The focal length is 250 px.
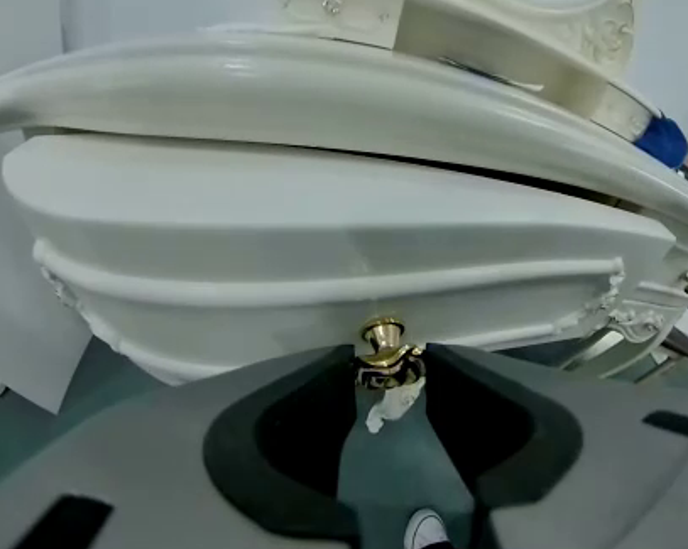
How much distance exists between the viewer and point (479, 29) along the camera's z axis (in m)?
0.23

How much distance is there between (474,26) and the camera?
0.22 m

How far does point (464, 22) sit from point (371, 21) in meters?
0.14

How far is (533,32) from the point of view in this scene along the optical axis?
0.20m

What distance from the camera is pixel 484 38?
24.3cm

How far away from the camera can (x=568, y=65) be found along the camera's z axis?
0.22 meters

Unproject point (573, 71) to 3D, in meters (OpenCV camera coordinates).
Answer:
(0.378, -0.328, 0.233)

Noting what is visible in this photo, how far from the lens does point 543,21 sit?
226 millimetres

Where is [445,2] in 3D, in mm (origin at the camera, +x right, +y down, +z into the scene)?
(115, -341, 193)

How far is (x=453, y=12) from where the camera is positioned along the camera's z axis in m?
0.21

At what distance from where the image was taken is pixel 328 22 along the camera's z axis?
0.23 metres

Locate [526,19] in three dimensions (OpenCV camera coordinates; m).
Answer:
(0.305, -0.438, 0.233)

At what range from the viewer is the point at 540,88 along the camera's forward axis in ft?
1.03

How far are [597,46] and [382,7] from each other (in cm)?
47.0
